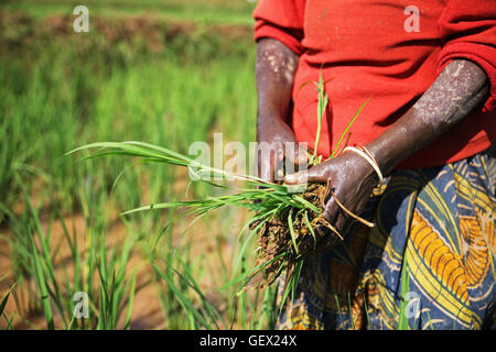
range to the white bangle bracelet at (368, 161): 64 cm
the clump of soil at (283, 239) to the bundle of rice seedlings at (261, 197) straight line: 7 cm
